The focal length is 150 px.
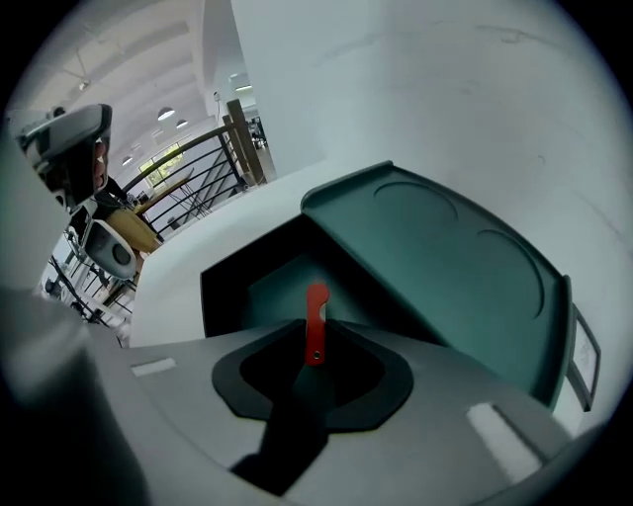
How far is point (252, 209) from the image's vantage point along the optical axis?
0.301 m

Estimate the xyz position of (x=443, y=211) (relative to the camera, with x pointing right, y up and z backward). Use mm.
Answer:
(117, 35, -112)

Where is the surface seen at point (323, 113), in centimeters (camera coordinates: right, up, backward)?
(1.8, 36.7, -31.7)

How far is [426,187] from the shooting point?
13.5 cm

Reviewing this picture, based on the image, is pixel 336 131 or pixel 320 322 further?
pixel 336 131

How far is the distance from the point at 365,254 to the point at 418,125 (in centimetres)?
25.7

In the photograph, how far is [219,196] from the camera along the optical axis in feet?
8.297

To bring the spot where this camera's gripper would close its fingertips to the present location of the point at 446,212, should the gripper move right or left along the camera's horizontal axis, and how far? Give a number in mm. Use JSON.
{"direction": "right", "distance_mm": 126}

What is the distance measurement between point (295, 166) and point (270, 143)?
0.950 ft

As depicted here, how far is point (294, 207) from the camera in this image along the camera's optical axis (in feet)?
0.913

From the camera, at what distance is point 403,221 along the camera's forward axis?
0.115 m

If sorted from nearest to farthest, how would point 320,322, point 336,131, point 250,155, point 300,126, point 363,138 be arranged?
point 320,322, point 363,138, point 336,131, point 300,126, point 250,155

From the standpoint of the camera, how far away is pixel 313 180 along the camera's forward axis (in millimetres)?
338

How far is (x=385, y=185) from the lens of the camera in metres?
0.150

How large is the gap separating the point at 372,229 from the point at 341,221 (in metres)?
0.027

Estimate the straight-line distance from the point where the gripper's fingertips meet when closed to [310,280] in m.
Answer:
0.057

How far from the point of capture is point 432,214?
113mm

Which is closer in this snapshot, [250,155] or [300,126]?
[300,126]

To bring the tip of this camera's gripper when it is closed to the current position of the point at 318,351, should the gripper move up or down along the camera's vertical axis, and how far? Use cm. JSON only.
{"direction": "down", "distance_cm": 2.2}

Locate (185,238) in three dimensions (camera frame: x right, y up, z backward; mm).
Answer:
(-310, 26, -284)

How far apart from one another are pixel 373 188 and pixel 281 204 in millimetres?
198

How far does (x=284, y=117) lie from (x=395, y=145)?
491 mm

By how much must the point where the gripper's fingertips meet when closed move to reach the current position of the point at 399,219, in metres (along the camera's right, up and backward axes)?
(0.076, 0.079, -0.010)

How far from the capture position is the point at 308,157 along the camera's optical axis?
0.505 metres

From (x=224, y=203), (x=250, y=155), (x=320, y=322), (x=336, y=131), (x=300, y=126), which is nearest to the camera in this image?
(x=320, y=322)

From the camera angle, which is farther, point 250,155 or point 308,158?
point 250,155

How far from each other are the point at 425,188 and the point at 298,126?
20.31 inches
